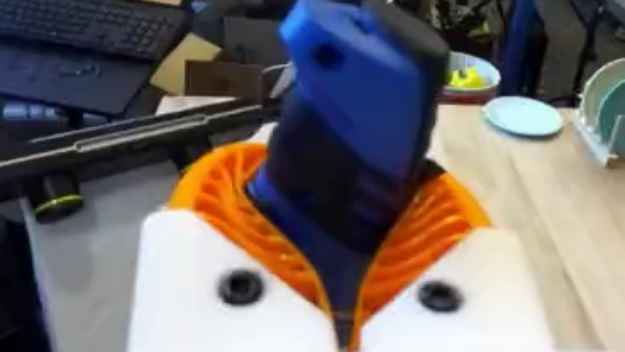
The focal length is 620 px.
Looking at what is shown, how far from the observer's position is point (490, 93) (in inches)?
42.21

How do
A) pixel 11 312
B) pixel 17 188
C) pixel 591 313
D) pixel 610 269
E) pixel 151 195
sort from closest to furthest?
pixel 17 188, pixel 151 195, pixel 11 312, pixel 591 313, pixel 610 269

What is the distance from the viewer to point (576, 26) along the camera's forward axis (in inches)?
138.95

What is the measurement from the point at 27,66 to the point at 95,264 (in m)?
0.855

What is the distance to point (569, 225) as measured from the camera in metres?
0.717

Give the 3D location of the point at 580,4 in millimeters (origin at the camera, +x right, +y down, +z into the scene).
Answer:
(1678, -1077, 3749)

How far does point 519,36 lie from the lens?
2424mm

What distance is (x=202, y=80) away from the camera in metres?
1.125

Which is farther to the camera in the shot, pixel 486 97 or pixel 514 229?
pixel 486 97

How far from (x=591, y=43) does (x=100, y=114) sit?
8.528 feet

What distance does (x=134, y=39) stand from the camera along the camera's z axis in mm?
1041

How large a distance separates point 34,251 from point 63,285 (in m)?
0.019

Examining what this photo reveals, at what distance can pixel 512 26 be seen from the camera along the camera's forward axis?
2414 millimetres

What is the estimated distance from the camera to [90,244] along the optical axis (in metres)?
0.277

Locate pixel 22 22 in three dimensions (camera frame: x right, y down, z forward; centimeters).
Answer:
(-49.9, -26.6, 106.8)

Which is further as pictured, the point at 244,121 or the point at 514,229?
the point at 514,229

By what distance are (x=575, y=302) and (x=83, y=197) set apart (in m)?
0.511

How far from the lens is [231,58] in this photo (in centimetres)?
124.6

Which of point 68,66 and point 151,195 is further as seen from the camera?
point 68,66

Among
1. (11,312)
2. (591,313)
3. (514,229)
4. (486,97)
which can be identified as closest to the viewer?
(11,312)

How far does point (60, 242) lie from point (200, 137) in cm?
7.5

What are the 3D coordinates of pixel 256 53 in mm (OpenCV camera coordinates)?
(-113, -251, 1249)

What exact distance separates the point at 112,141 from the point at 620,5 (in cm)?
382.5
